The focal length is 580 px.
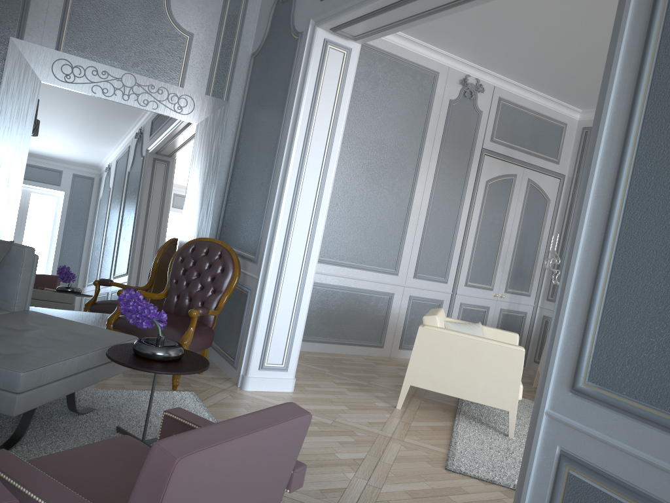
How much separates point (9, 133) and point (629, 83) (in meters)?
3.34

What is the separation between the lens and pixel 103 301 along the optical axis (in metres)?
3.76

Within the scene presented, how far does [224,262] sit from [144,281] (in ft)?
2.18

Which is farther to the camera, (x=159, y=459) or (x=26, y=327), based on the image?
(x=26, y=327)

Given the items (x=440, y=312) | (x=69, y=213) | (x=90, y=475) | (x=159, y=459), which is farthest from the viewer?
(x=440, y=312)

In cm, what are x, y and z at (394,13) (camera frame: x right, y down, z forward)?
(31, -116, 296)

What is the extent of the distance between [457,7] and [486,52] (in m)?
2.28

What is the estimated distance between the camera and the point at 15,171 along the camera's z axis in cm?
349

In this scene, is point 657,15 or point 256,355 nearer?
point 657,15

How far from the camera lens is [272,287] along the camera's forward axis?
3.47 metres

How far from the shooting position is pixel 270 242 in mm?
3469

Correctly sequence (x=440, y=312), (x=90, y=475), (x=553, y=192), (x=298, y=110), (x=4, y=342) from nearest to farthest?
(x=90, y=475), (x=4, y=342), (x=298, y=110), (x=440, y=312), (x=553, y=192)

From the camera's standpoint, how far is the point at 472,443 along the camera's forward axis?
10.7ft

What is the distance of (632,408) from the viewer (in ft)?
4.67

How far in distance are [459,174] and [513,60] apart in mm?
1087

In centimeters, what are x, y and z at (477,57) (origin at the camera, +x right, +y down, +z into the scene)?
(124, -160, 506)

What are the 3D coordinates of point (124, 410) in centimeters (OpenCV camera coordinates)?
(-99, 80, 274)

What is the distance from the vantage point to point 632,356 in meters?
1.46

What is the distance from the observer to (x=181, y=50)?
13.2 feet

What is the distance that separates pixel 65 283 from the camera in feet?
12.0

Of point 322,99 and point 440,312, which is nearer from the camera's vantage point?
point 322,99

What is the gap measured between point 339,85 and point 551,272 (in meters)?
3.65

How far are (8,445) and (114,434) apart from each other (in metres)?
0.42
